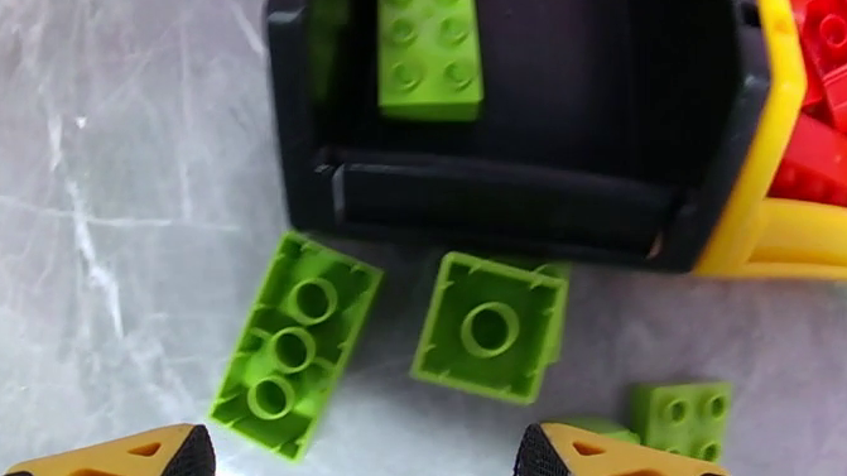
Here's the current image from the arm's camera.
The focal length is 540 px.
Suppose the green lego at <317, 293> and the lime-green plastic lego brick at <496, 317> swapped positions. From the camera's view, which side of the green lego at <317, 293> would the lime-green plastic lego brick at <496, 317> sit on, right or left?

left

Scanning the image column by column from left to right, which do you reach first, the green lego at <317, 293> or the lime-green plastic lego brick at <496, 317>?

the green lego

Would panning the wrist camera slightly left bring the black rectangular plastic bin at <605, 149> nearer the image centre?

no

The black rectangular plastic bin at <605, 149> should sit in the middle of the final image. Trimming is not allowed, only adding canvas: which side, left or right?

right

